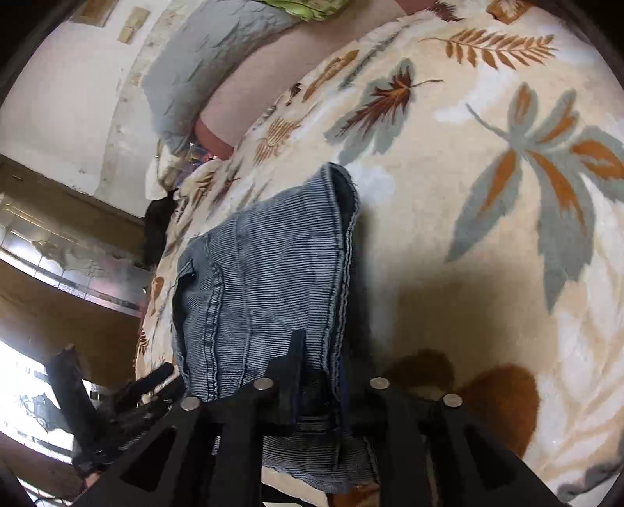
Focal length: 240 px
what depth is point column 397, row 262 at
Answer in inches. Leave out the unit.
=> 5.4
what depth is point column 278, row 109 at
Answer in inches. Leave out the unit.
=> 18.1
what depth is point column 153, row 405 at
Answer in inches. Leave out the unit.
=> 6.1
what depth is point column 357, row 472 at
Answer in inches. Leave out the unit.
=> 3.4
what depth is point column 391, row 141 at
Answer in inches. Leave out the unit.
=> 6.9
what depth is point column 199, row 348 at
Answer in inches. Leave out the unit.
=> 6.1
